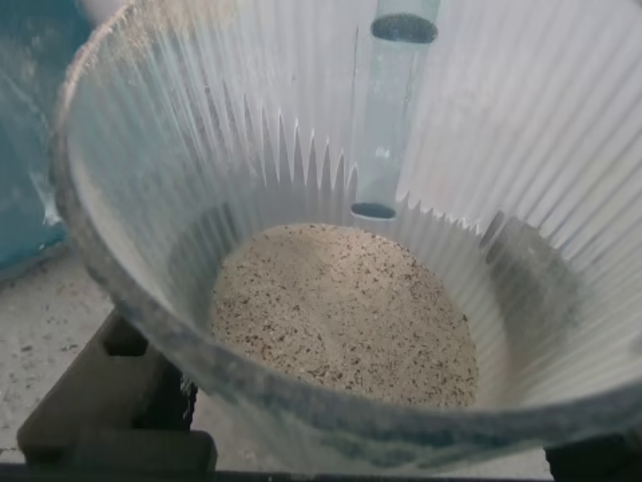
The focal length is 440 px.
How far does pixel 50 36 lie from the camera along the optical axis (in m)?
0.218

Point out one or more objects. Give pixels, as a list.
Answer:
- cup (404, 229)

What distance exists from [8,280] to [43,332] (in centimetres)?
3.1

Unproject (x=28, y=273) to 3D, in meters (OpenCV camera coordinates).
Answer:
(-0.144, 0.016, 0.212)

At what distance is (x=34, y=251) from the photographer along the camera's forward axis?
0.709 ft

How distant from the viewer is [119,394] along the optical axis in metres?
0.071

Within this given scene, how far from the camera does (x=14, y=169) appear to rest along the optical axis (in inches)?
9.01

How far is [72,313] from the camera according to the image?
0.696ft

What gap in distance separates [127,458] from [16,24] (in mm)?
251

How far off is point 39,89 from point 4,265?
96 millimetres

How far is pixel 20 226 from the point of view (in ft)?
0.719

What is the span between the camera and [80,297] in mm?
217

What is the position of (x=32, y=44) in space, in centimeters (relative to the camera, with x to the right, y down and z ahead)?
(-14.9, -10.1, 22.3)

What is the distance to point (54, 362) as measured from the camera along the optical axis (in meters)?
0.200
